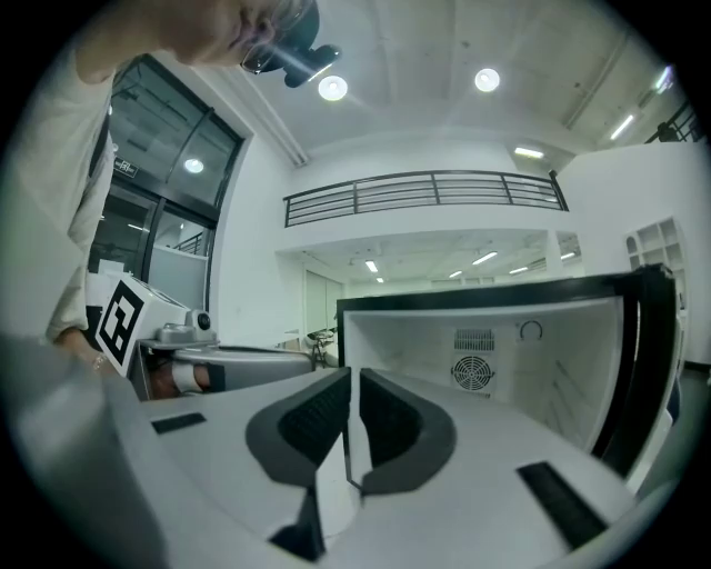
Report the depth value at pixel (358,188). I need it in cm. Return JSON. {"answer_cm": 311.2}
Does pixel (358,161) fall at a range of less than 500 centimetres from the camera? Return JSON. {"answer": true}
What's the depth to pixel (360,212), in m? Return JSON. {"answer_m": 2.932}
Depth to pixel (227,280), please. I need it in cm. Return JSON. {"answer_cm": 206.3}
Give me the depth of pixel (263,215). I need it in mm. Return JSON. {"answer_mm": 2820}
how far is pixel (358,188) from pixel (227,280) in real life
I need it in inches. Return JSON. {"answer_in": 114.0}
